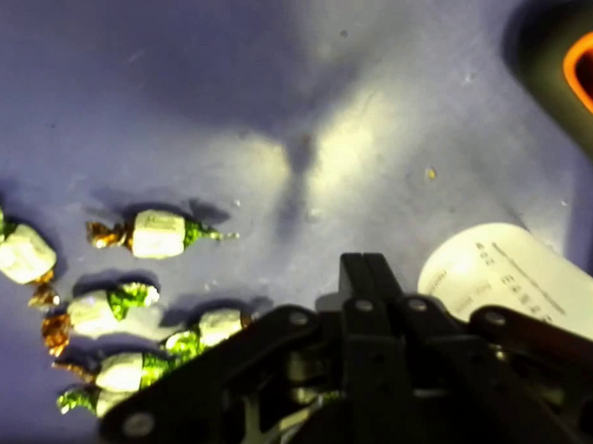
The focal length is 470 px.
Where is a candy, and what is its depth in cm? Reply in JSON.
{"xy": [158, 233], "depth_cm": 20.2}
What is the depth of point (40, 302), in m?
0.220
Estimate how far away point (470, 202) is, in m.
0.228
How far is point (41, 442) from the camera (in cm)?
28.4
